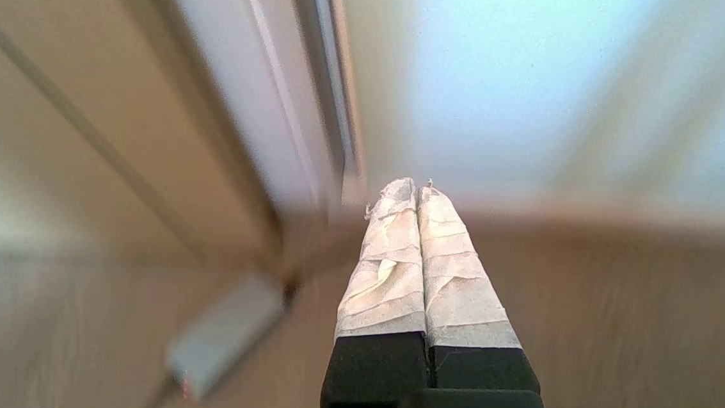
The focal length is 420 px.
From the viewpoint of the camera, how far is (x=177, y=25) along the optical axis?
21.23 inches

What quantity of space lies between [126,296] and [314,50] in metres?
0.638

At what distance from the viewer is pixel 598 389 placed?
27.59 inches

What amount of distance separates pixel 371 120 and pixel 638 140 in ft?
1.445

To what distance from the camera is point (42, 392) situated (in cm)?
77.6

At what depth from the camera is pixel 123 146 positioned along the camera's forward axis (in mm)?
577

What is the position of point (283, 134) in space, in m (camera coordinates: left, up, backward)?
(0.132, 0.115, -0.702)

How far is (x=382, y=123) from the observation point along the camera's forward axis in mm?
703

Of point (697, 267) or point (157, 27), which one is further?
point (697, 267)

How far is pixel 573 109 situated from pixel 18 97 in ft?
2.449

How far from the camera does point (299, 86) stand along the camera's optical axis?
0.623 metres

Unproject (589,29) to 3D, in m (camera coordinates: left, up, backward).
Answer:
(-0.285, 0.219, -0.517)

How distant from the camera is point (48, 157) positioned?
2.016 feet

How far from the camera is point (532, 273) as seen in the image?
818mm

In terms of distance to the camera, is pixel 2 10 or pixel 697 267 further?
pixel 697 267

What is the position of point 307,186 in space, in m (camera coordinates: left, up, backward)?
(0.108, 0.035, -0.827)

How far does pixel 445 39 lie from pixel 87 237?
0.784 metres

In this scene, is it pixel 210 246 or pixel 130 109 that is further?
pixel 210 246

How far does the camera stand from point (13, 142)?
58.9 cm

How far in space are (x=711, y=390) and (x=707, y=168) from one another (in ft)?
1.249

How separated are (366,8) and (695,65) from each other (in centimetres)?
44.0
